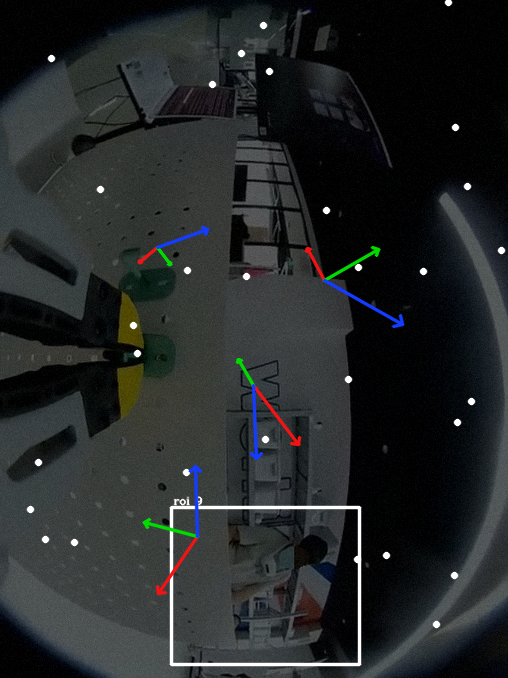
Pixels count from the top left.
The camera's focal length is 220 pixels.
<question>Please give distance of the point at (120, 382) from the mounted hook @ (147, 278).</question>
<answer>0.3 ft.</answer>
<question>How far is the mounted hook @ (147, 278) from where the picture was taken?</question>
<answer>0.4 ft.</answer>
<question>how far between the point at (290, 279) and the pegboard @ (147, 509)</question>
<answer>9.5 ft.</answer>
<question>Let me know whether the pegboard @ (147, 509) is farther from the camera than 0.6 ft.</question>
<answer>No.</answer>
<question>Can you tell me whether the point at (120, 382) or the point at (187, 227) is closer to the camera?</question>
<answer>The point at (120, 382).</answer>
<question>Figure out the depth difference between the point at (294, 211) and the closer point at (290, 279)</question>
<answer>3.8 ft.</answer>
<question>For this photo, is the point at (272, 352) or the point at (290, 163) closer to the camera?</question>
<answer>The point at (272, 352).</answer>
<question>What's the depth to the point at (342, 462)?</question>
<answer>8.0 ft.</answer>
